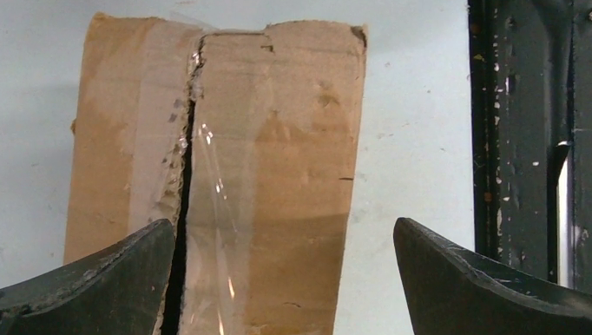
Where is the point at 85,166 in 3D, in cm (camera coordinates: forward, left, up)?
(17.6, 10.1, 0.1)

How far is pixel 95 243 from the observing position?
0.174 m

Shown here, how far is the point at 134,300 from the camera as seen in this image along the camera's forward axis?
0.352 ft

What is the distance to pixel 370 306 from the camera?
1.186 feet

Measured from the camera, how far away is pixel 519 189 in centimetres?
33.5

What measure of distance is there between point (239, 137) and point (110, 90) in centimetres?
6.9

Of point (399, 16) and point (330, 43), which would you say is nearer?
point (330, 43)

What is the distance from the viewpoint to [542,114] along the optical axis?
32.9cm

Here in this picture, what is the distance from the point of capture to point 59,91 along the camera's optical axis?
412mm

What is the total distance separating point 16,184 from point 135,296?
42.4cm

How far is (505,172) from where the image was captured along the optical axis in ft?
1.103

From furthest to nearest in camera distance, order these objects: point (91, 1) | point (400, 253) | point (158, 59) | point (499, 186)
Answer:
point (91, 1)
point (499, 186)
point (158, 59)
point (400, 253)

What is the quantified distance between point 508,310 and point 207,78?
0.133 meters

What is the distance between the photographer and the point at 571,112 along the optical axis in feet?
1.058

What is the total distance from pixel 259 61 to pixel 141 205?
0.269ft

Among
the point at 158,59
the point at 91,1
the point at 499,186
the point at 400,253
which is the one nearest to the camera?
the point at 400,253

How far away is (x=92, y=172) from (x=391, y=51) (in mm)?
279

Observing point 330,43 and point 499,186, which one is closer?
point 330,43

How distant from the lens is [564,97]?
1.068ft

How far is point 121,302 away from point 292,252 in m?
0.067

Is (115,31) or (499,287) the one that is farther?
(115,31)

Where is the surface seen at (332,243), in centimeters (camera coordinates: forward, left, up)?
(14.7, -1.4, -3.0)

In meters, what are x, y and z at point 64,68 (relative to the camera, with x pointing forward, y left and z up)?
(0.410, 0.257, 0.109)
